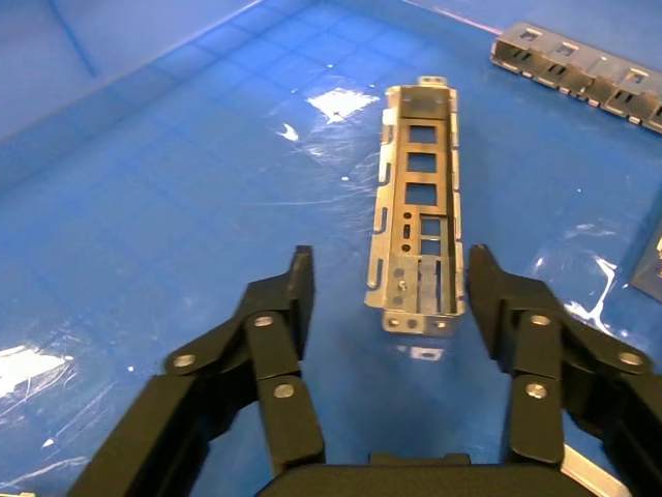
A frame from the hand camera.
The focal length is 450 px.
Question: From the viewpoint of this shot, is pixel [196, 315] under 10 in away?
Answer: Yes

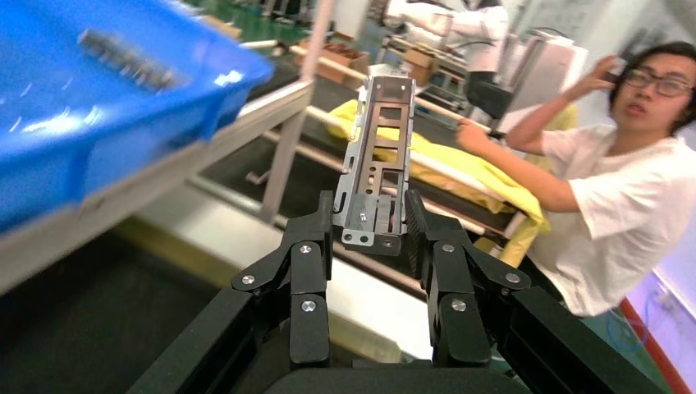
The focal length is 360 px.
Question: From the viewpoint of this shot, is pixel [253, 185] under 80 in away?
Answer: Yes

